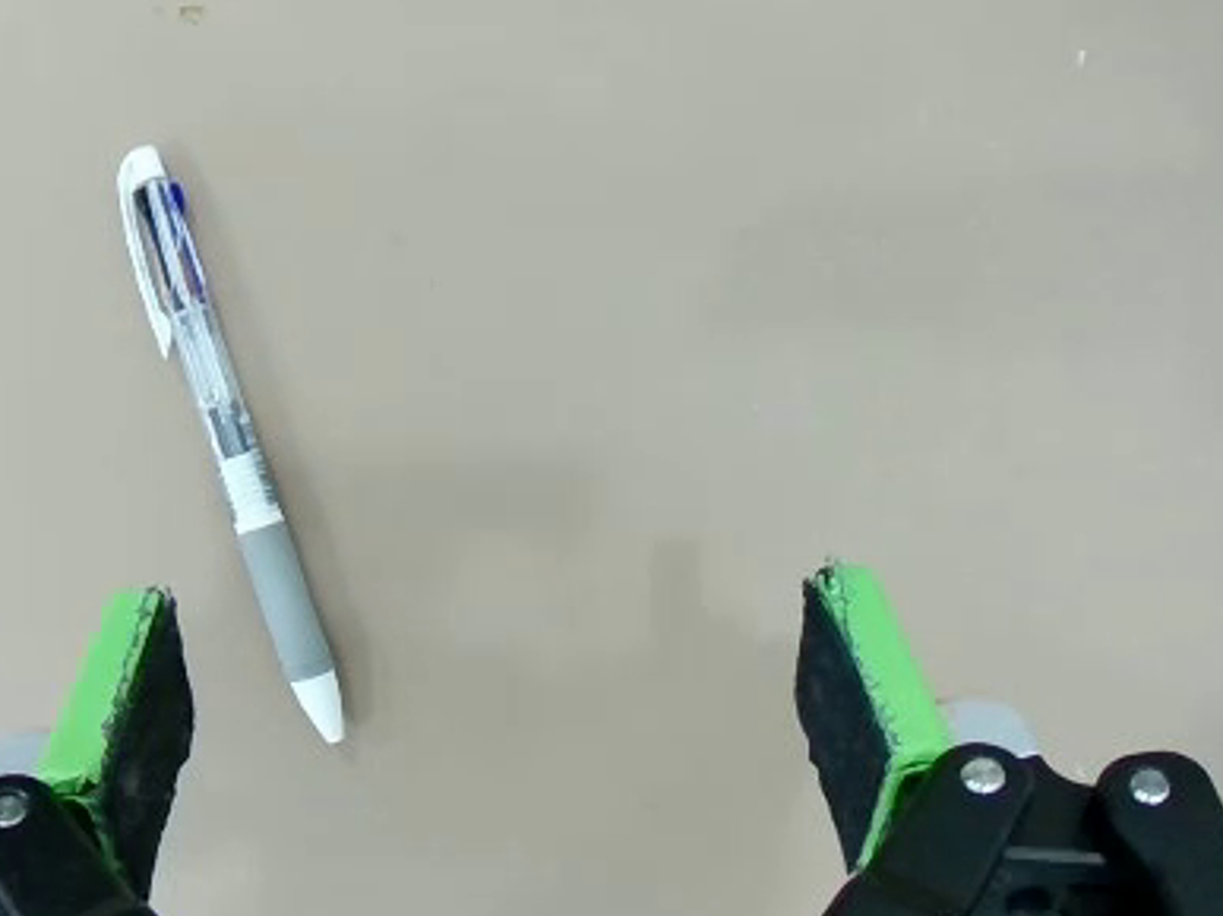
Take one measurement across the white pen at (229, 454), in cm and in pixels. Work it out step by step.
True span ≈ 13.8 cm
Endpoints: (133, 153), (319, 734)
Apparent span = √((319 − 133)² + (734 − 153)²) = 610 px
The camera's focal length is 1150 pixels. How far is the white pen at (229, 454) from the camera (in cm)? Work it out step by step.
Distance = focal length × true span / apparent span = 1150 × 13.8 / 610 = 26.0 cm
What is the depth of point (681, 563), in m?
0.24
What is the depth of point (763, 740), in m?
0.23
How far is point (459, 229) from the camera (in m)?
0.25
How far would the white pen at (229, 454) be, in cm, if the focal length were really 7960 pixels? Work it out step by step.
Distance = focal length × true span / apparent span = 7960 × 13.8 / 610 = 180.1 cm
